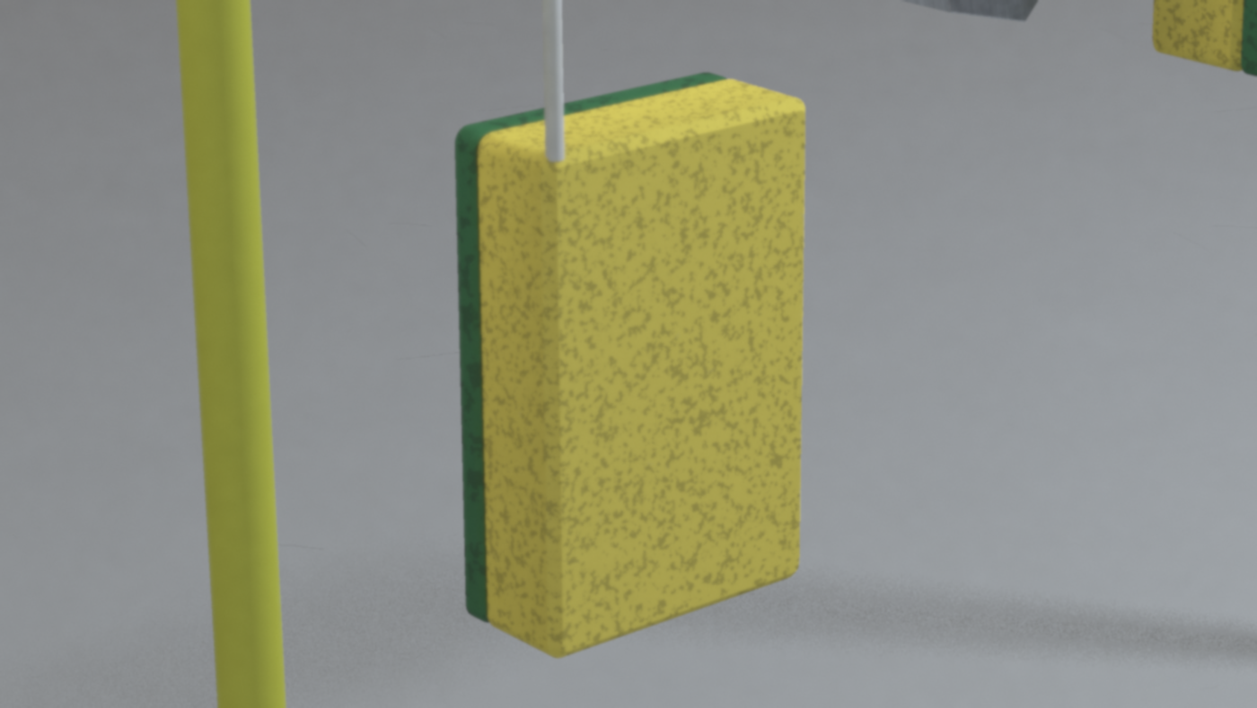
The spot at 463,419 sits 61.6 cm from the camera.
The difference in camera distance, the spot at 1039,428 minus the sponge located at 630,358, is 54.7 cm.
The vector from the sponge located at 630,358 to the spot at 653,475 has a length of 2.5 cm.
The spot at 119,553 lies at a distance from the spot at 159,170 of about 43.2 cm.
In the real scene, the spot at 743,651 and the spot at 1039,428 are separated by 21.2 cm, point to point.
